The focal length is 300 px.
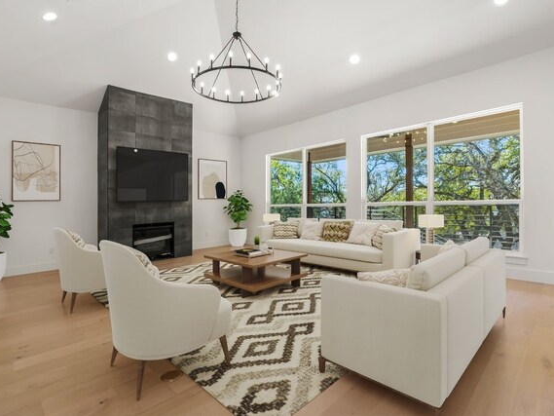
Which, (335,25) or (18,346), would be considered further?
(335,25)

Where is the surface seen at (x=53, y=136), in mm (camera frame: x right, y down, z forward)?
(-3890, -1233, 5095)

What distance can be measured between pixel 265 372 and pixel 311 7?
454cm

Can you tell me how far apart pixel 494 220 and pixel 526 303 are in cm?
160

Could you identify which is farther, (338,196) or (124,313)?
(338,196)

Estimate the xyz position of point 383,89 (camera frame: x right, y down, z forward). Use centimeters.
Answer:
(184, -207, 532)

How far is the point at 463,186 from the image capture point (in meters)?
4.80

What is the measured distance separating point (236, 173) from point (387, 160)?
4.02m

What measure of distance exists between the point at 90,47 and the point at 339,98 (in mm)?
4269

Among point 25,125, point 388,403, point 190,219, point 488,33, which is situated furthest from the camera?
point 190,219

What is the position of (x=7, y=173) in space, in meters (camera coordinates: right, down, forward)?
(-4.30, -0.54, 4.66)

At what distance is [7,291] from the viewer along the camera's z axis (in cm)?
378

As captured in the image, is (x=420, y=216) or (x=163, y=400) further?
(x=420, y=216)

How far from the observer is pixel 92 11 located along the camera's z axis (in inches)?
133

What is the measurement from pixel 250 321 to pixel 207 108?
522 centimetres

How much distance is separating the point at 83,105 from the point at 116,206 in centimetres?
192

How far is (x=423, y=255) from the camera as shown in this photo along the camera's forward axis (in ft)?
11.2

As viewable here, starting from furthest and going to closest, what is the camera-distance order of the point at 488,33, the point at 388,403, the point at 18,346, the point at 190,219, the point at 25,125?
1. the point at 190,219
2. the point at 25,125
3. the point at 488,33
4. the point at 18,346
5. the point at 388,403

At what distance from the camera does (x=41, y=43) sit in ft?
11.8

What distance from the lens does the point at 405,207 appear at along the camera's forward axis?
5416 millimetres

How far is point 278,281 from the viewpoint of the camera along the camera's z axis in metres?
3.58

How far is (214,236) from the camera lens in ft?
24.5

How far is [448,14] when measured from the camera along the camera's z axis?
382 cm
